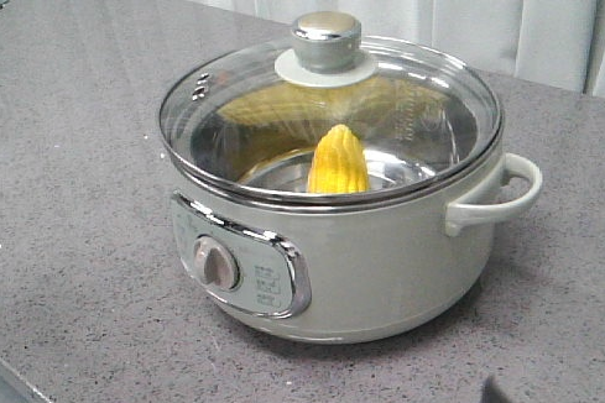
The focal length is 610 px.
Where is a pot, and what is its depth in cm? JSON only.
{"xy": [356, 266], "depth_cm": 37.6}
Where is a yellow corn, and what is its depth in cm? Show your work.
Pixel: (338, 172)
Endpoints: (313, 159), (363, 157)
Apparent size = sqrt((363 - 313)^2 + (159 - 157)^2) = 50 px
Real size: about 4.0 cm
Distance = focal length * real size / apparent size = 610 * 4.0 / 50 = 48.8 cm
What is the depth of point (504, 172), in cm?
40.4
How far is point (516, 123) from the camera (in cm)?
67.7
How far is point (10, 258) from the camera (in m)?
0.557
